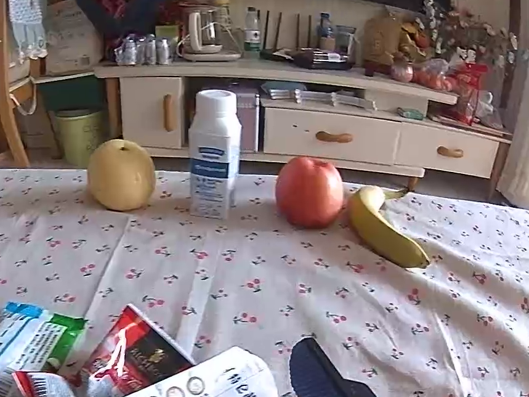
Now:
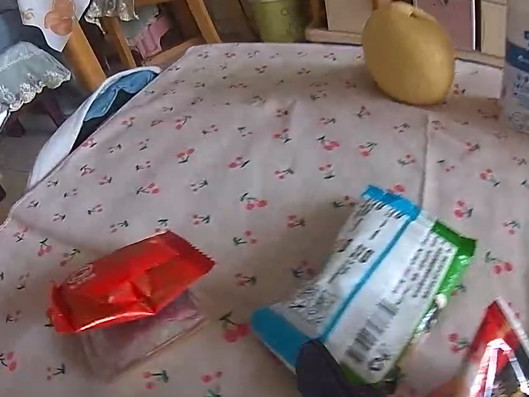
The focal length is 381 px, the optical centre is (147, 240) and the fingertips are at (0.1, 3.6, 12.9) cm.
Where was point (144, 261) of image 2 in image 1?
out of view
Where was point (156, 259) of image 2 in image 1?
out of view
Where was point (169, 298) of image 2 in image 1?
out of view
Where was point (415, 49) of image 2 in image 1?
[117, 172]
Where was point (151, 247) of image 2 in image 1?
out of view
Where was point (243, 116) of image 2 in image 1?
[4, 226]
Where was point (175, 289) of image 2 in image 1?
out of view
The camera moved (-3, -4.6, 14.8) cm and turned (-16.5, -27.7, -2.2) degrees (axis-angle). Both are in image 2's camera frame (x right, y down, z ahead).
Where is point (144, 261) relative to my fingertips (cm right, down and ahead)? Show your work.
Match in image 1: out of view, so can't triangulate
Estimated depth ≈ 19.3 cm
Right of the camera = (x - centre x) · depth / focal length = (144 - 147) · 19.3 / 381 = -0.2 cm
Down from the camera = (y - centre y) · depth / focal length = (261 - 240) · 19.3 / 381 = 1.1 cm
From the fingertips = (right, down, depth) - fingertips = (-0.2, 1.1, 19.3) - (0.1, 3.6, 12.9) = (-0.3, -2.5, 6.4) cm
If I closed now, would that point be between the fingertips? no
